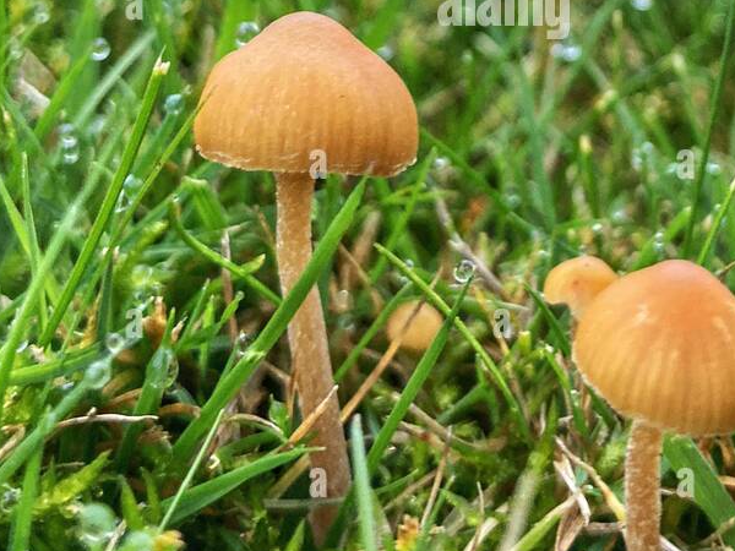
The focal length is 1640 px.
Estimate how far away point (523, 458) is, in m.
0.16
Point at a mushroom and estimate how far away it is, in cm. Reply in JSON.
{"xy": [300, 145], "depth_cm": 15.0}
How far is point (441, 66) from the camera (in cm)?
22.3
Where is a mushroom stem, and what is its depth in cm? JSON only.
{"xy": [311, 345], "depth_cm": 15.5}
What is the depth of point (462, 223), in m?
0.19
